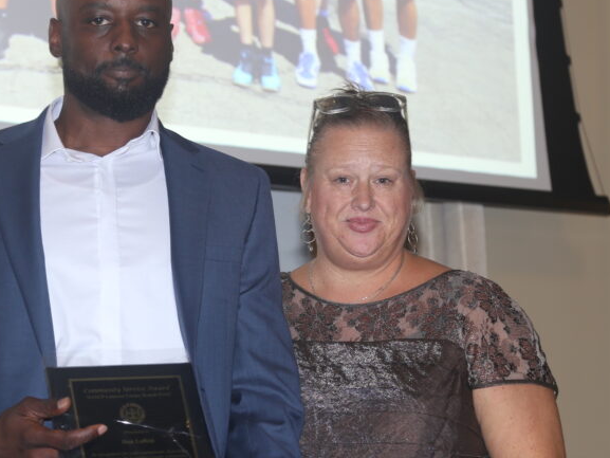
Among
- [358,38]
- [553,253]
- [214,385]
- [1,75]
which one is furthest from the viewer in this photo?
[553,253]

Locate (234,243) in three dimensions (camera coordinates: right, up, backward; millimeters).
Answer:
(-121, -25, -1920)

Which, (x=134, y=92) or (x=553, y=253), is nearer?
(x=134, y=92)

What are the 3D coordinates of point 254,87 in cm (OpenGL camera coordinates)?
(-17, 47, -376)

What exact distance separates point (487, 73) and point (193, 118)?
1.35m

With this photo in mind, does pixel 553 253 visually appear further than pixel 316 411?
Yes

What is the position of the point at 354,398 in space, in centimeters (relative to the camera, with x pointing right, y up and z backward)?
(10, -33, -217)

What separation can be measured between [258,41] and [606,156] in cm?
199

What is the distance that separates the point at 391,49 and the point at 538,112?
0.70 metres

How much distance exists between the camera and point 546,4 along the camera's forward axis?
15.1ft

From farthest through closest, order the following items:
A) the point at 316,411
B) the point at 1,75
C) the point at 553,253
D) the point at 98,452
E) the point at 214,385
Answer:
the point at 553,253 > the point at 1,75 > the point at 316,411 > the point at 214,385 > the point at 98,452

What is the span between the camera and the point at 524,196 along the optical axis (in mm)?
4323

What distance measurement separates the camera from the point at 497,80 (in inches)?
175

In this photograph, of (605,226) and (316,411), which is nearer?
(316,411)

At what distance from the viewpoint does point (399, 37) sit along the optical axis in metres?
4.19

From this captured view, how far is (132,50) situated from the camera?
1.85 m

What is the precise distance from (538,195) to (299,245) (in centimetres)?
96

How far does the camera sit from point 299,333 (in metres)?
2.31

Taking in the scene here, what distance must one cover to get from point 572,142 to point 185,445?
10.8 ft

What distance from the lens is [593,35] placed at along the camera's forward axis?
516cm

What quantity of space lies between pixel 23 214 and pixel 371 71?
2.45m

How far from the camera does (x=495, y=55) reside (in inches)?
176

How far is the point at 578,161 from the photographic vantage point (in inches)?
180
